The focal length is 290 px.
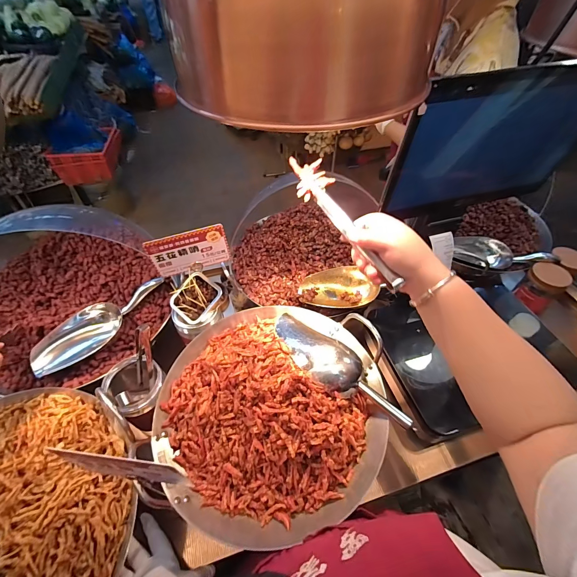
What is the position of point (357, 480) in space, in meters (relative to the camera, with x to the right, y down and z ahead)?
(0.103, 0.287, 0.439)

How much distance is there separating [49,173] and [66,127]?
31.5cm

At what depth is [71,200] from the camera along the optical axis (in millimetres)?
2137

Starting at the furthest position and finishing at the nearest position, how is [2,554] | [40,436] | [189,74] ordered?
[40,436] → [2,554] → [189,74]

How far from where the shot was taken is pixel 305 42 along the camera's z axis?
254 mm

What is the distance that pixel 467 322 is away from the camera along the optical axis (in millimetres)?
336

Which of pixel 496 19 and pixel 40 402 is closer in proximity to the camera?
pixel 40 402

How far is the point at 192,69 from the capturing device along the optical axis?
0.267m

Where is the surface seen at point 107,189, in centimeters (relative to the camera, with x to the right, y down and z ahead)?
(-124.8, -68.1, 203.0)

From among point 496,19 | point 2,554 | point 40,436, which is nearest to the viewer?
point 2,554

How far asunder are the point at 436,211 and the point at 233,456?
0.590 m

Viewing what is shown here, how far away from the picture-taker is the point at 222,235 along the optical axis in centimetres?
56.2

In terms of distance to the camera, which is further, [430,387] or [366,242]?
[430,387]

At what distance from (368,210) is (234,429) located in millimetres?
494

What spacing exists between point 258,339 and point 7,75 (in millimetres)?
2176

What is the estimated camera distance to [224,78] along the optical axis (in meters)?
0.272

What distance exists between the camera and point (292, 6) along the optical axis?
0.238 m

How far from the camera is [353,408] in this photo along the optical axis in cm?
49.7

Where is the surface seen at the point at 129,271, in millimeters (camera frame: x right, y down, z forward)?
(-338, -35, 628)

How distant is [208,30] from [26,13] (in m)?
2.575

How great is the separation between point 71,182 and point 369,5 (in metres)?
2.259

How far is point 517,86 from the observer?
2.324 feet
